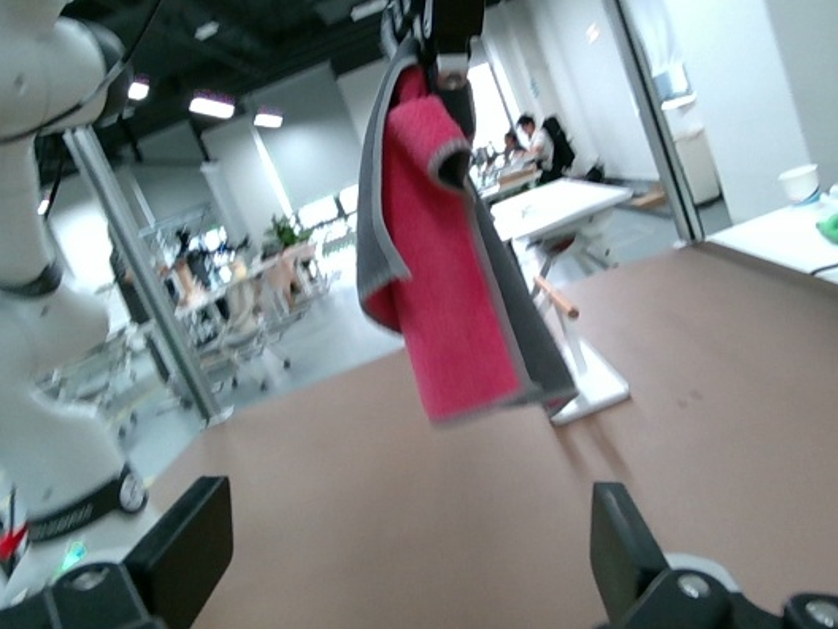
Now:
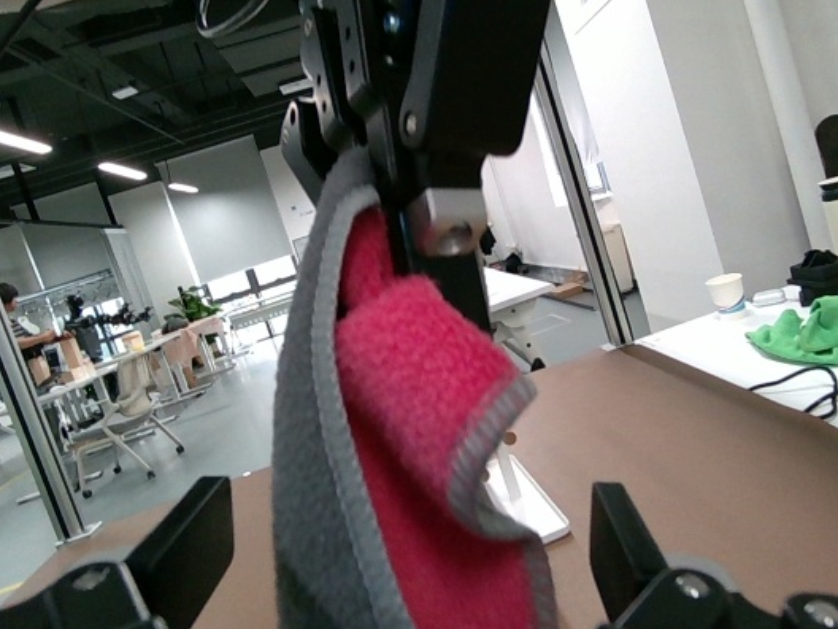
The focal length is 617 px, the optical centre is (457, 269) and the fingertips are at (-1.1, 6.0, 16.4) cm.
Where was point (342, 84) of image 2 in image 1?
[402, 5]
